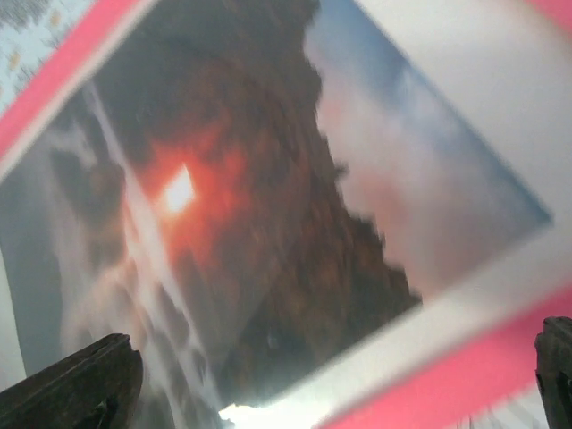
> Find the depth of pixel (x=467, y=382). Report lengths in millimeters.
133 mm
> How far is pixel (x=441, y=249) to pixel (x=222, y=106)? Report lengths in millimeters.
140 mm
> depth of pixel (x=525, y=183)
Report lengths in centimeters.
14 cm
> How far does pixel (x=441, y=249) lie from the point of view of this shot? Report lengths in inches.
6 in
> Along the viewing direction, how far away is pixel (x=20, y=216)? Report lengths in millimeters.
305 mm
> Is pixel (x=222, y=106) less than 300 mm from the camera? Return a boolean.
true
